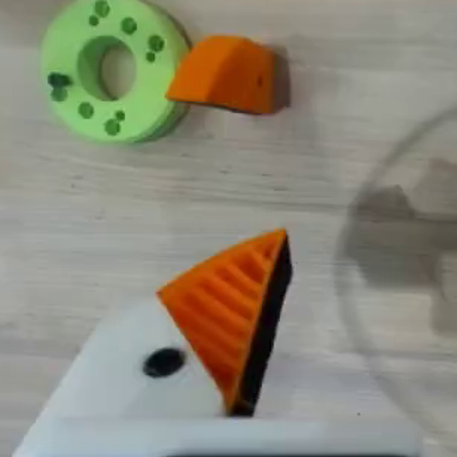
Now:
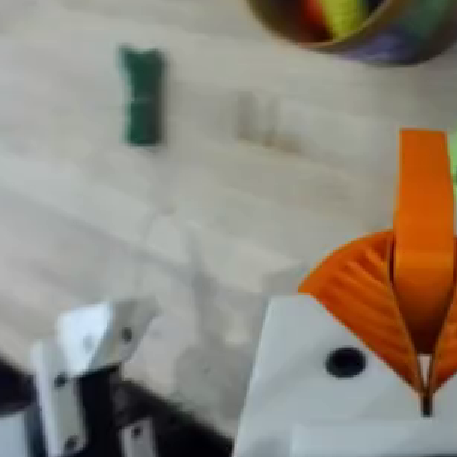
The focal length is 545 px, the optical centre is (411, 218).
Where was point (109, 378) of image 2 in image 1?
out of view
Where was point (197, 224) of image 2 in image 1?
out of view
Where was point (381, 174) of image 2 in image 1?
out of view
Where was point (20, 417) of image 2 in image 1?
out of view
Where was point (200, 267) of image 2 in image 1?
out of view
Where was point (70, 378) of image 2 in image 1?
out of view
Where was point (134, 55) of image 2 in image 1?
out of view
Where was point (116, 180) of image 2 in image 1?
out of view
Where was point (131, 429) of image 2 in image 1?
out of view
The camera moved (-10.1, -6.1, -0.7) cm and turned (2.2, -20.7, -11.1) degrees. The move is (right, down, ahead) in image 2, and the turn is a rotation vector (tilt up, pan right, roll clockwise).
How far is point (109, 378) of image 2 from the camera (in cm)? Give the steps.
Match in image 1: out of view, so can't triangulate
Depth by eye: about 36.0 cm
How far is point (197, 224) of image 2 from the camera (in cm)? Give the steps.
Match in image 1: out of view, so can't triangulate
Depth by eye: about 53.5 cm
